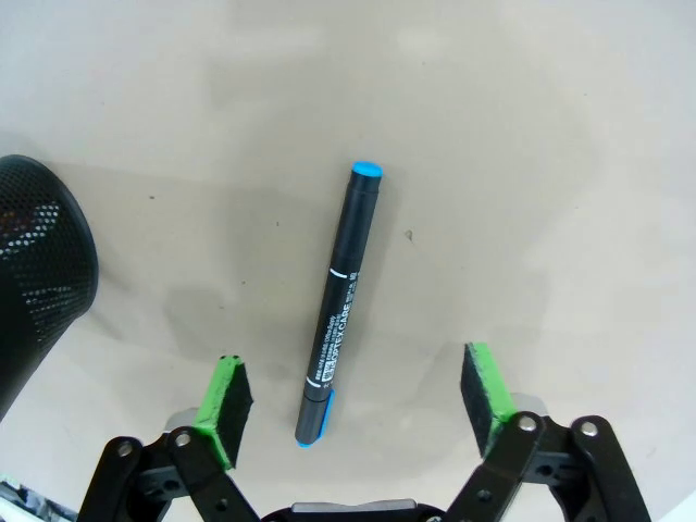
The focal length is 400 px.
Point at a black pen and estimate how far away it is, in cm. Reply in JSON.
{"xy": [365, 176], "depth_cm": 11.3}
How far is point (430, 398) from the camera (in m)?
0.170
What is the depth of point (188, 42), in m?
0.099
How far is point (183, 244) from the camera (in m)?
0.134
